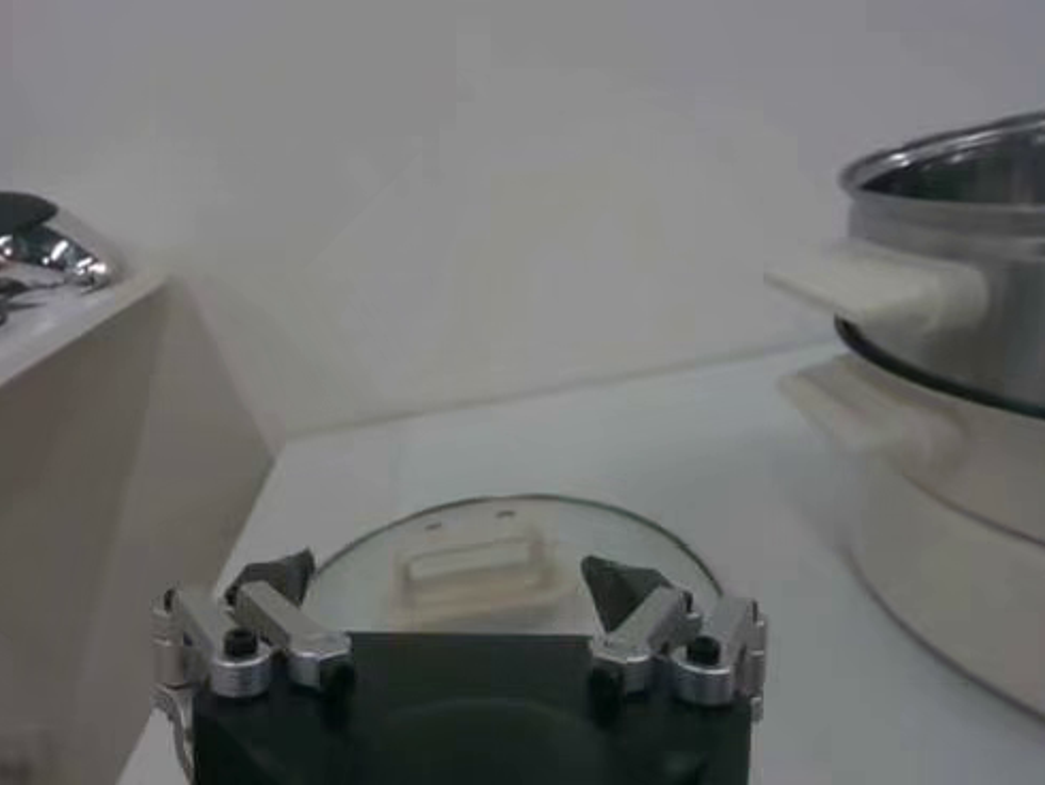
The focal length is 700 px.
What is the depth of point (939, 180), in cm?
38.0
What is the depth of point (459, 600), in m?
0.41
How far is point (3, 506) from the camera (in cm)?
80.7
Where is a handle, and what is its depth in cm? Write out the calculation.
Position in the image: (875, 284)
Endpoints: (785, 266), (983, 310)
Size in the image = √((983 - 785)² + (310 - 266)²) = 203 px
Physical size ≈ 7.7 cm
Depth = focal length × physical size / size in the image = 700 × 7.7 / 203 = 26.6 cm
